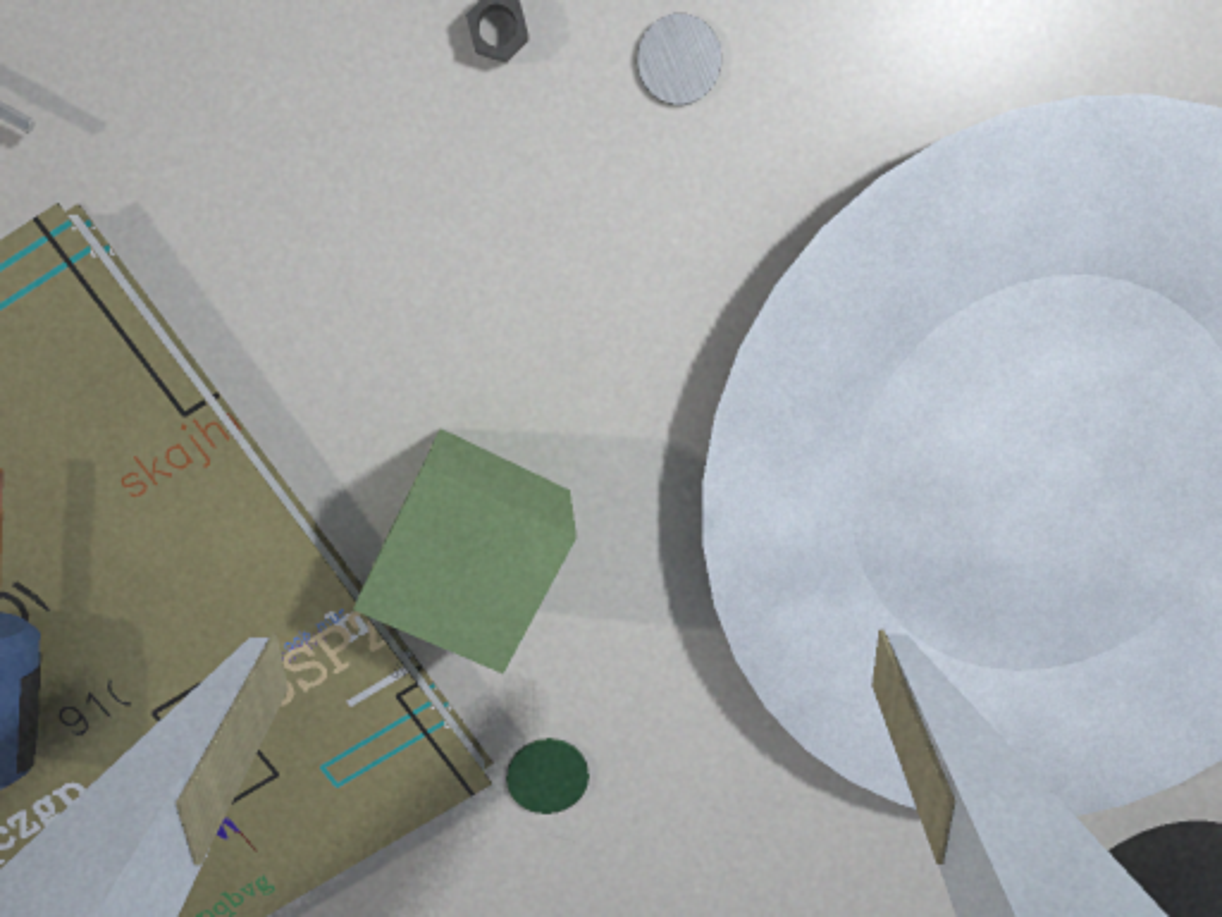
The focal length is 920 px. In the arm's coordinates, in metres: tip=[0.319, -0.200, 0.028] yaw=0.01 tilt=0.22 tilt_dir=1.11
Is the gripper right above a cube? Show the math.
Cube: pixel (471, 552)
Going straight down, the gripper lands at: (561, 510)
Offset right in the image: about -0.022 m
Offset up in the image: about 0.003 m
Image right, in the arm's axes = (cos(yaw), sin(yaw)) = (cos(0.01), sin(0.01)) = (1.000, 0.010)
Image up, in the arm's axes = (-sin(yaw), cos(yaw)) = (-0.010, 1.000)
Move = offset right * image right + offset up * image up = -0.022 * (1.000, 0.010) + 0.003 * (-0.010, 1.000) = (-0.022, 0.003) m
Goal = tip + move = (0.319, -0.200) + (-0.022, 0.003) = (0.297, -0.197) m
Distance to move = sqrt((-0.022)^2 + 0.003^2) = 0.022 m
Lined up (within 0.02 m)? 0.022 >= 0.02, so no
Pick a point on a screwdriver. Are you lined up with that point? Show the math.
Screwdriver: pixel (17, 691)
Going straight down, the gripper lands at: (561, 510)
Offset right in the image: about -0.131 m
Offset up in the image: about -0.031 m
Image right, in the arm's axes = (cos(yaw), sin(yaw)) = (cos(0.01), sin(0.01)) = (1.000, 0.010)
Image up, in the arm's axes = (-sin(yaw), cos(yaw)) = (-0.010, 1.000)
Move = offset right * image right + offset up * image up = -0.131 * (1.000, 0.010) + (-0.031) * (-0.010, 1.000) = (-0.131, -0.032) m
Goal = tip + move = (0.319, -0.200) + (-0.131, -0.032) = (0.188, -0.232) m
Distance to move = sqrt((-0.131)^2 + (-0.032)^2) = 0.135 m
Lined up (within 0.02 m)? 0.135 >= 0.02, so no
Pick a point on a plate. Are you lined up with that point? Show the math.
Plate: pixel (994, 452)
Going straight down, the gripper lands at: (561, 510)
Offset right in the image: about 0.117 m
Offset up in the image: about 0.014 m
Image right, in the arm's axes = (cos(yaw), sin(yaw)) = (cos(0.01), sin(0.01)) = (1.000, 0.010)
Image up, in the arm's axes = (-sin(yaw), cos(yaw)) = (-0.010, 1.000)
Move = offset right * image right + offset up * image up = 0.117 * (1.000, 0.010) + 0.014 * (-0.010, 1.000) = (0.117, 0.015) m
Goal = tip + move = (0.319, -0.200) + (0.117, 0.015) = (0.436, -0.185) m
Distance to move = sqrt(0.117^2 + 0.015^2) = 0.118 m
Lined up (within 0.02 m)? 0.118 >= 0.02, so no
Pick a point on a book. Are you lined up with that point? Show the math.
Book: pixel (180, 581)
Going straight down, the gripper lands at: (561, 510)
Offset right in the image: about -0.097 m
Offset up in the image: about -0.011 m
Image right, in the arm's axes = (cos(yaw), sin(yaw)) = (cos(0.01), sin(0.01)) = (1.000, 0.010)
Image up, in the arm's axes = (-sin(yaw), cos(yaw)) = (-0.010, 1.000)
Move = offset right * image right + offset up * image up = -0.097 * (1.000, 0.010) + (-0.011) * (-0.010, 1.000) = (-0.097, -0.012) m
Goal = tip + move = (0.319, -0.200) + (-0.097, -0.012) = (0.222, -0.212) m
Distance to move = sqrt((-0.097)^2 + (-0.012)^2) = 0.098 m
Lined up (within 0.02 m)? 0.098 >= 0.02, so no
